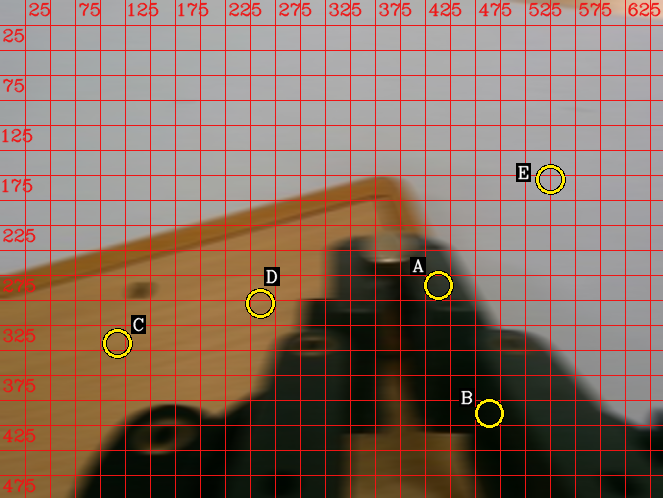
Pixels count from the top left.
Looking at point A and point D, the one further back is point D.
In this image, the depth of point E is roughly 6.4 inches.
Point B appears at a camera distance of 2.6 inches.
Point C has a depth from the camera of 4.3 inches.
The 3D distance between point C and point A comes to 3.0 inches.
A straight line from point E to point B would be 4.8 inches long.
